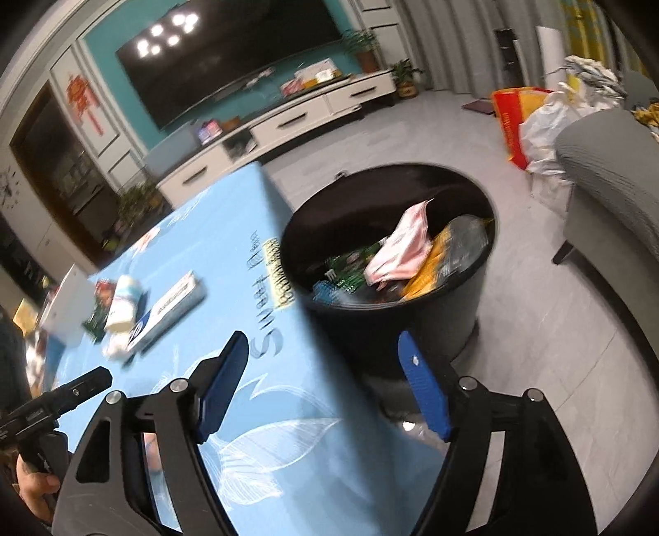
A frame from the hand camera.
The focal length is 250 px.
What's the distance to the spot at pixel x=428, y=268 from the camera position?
about 20.8 cm
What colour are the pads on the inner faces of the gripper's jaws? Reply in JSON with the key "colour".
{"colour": "blue"}
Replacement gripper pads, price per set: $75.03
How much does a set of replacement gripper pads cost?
$75.03
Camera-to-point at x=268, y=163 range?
about 177.9 cm
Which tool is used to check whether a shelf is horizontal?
A spirit level
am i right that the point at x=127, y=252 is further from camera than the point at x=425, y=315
yes
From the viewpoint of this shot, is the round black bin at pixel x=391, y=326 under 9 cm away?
no
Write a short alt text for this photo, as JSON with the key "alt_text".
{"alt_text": "A gripper reaches out beside a covered table in a living room, with a bin of rubbish in front of it and a television on the far wall."}
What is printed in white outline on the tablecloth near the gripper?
Leaf or petal shapes
